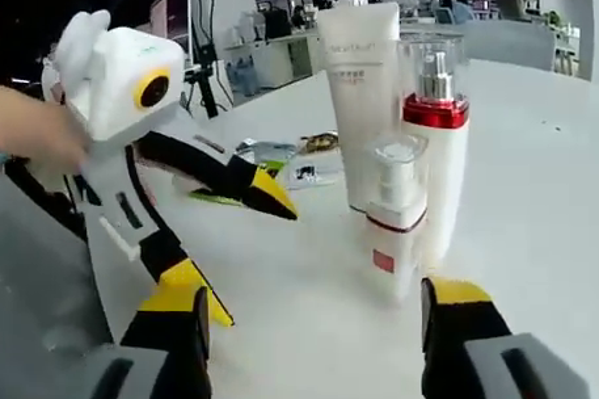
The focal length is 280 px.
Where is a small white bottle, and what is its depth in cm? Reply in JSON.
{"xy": [397, 206], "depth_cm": 12.9}
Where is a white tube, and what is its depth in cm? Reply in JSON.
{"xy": [359, 36], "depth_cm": 15.7}
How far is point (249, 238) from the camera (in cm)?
25.9
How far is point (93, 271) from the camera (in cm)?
22.9
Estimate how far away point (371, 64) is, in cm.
16.1
